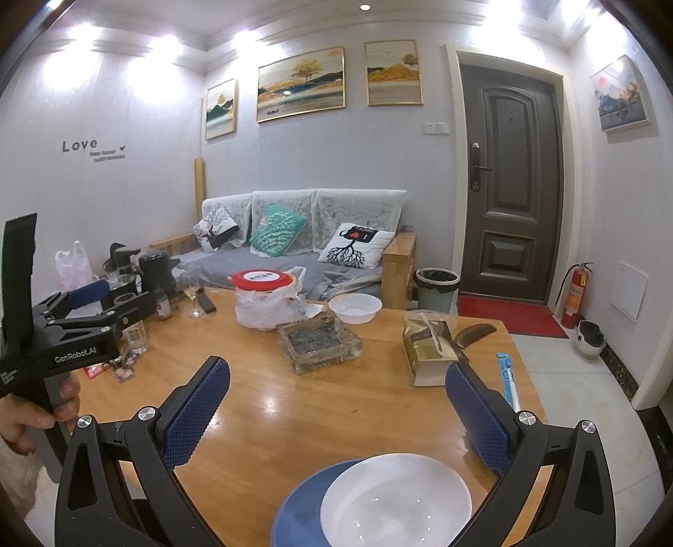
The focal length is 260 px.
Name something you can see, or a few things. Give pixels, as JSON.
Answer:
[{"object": "wall", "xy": [80, 145]}]

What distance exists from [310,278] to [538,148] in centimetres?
204.8

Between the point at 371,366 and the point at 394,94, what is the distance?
1837 millimetres

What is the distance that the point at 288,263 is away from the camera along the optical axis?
5.381 ft

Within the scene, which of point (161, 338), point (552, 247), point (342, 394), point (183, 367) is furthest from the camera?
point (552, 247)

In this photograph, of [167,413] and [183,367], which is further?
[183,367]

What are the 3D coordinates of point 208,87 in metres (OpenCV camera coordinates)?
(-1.338, -2.092, 1.865)

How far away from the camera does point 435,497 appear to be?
163mm

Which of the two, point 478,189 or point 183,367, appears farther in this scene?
point 478,189

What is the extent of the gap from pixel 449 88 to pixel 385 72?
18.82 inches

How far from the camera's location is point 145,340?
52.4 centimetres

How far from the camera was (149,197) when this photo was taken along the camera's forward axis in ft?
5.649

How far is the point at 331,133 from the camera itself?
1721 millimetres

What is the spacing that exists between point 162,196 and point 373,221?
1.856 meters

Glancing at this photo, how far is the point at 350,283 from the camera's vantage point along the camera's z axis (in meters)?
1.268

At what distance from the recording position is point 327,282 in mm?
1279

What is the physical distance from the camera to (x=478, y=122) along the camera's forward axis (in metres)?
1.484

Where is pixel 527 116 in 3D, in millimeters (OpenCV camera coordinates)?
(1536, -1364, 1295)
